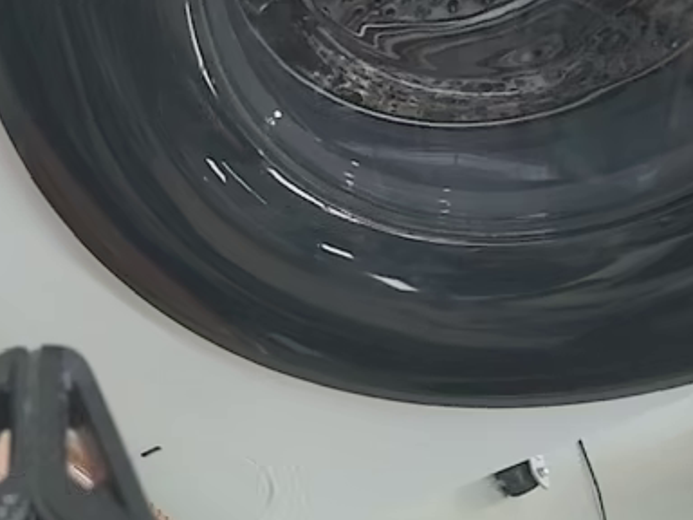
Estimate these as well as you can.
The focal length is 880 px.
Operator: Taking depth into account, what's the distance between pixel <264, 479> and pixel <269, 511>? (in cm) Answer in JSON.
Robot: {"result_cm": 4.6}
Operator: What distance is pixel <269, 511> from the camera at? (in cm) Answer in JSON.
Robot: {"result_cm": 68.8}
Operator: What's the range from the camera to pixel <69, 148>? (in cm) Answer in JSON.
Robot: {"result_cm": 42.9}
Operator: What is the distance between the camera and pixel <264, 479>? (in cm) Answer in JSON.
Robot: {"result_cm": 65.6}
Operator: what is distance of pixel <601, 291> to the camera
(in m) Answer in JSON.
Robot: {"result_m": 0.536}
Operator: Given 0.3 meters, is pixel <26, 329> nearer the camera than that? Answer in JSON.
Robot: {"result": false}
